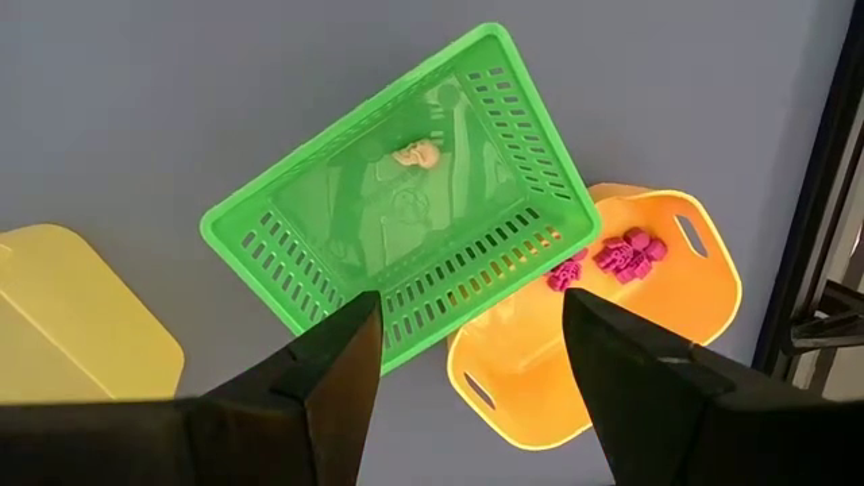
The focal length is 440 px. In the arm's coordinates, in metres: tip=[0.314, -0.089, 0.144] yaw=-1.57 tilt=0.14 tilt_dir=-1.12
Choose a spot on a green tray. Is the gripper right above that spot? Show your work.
Green tray: at (348, 223)
Going straight down, the gripper lands at: (415, 197)
Gap right in the picture ≈ -0.038 m
Gap up in the picture ≈ -0.014 m
Picture right, in the arm's axes = (cos(yaw), sin(yaw)) = (cos(-1.57), sin(-1.57)) = (0.001, -1.000)
Picture up, in the arm's axes = (-sin(yaw), cos(yaw)) = (1.000, 0.001)
Move = gap right * picture right + gap up * picture up = -0.038 * (0.001, -1.000) + (-0.014) * (1.000, 0.001) = (-0.014, 0.038) m
Target = tip + move = (0.314, -0.089) + (-0.014, 0.038) = (0.300, -0.051) m
Length of the move = sqrt((-0.014)^2 + 0.038^2) = 0.040 m
Lined up (within 0.02 m)? 0.040 >= 0.02, so no
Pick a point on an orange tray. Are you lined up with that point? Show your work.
Orange tray: at (508, 365)
Going straight down, the gripper lands at: (415, 197)
Gap right in the picture ≈ 0.063 m
Gap up in the picture ≈ -0.118 m
Picture right, in the arm's axes = (cos(yaw), sin(yaw)) = (cos(-1.57), sin(-1.57)) = (0.001, -1.000)
Picture up, in the arm's axes = (-sin(yaw), cos(yaw)) = (1.000, 0.001)
Move = gap right * picture right + gap up * picture up = 0.063 * (0.001, -1.000) + (-0.118) * (1.000, 0.001) = (-0.118, -0.063) m
Target = tip + move = (0.314, -0.089) + (-0.118, -0.063) = (0.196, -0.152) m
Length of the move = sqrt((-0.118)^2 + (-0.063)^2) = 0.134 m
Lined up (within 0.02 m)? 0.134 >= 0.02, so no
